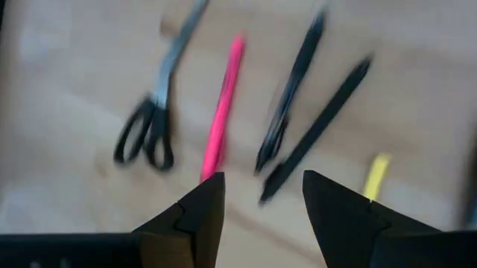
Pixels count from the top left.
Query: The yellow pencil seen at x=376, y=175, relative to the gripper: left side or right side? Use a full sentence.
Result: Horizontally, the yellow pencil seen at x=376, y=175 is offset from the gripper to the right.
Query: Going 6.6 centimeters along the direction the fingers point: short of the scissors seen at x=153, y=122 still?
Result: yes
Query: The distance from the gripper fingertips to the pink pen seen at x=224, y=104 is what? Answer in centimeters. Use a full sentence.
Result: The distance from the fingertips to the pink pen seen at x=224, y=104 is 11.2 centimeters.
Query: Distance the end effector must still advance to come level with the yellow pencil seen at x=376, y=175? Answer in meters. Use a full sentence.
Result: The along-axis distance from the fingertips to the yellow pencil seen at x=376, y=175 works out to 0.057 meters.
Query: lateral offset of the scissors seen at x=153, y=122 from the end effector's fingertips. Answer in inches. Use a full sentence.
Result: Measured left/right from the fingertips, the scissors seen at x=153, y=122 sits 3.7 inches to the left.
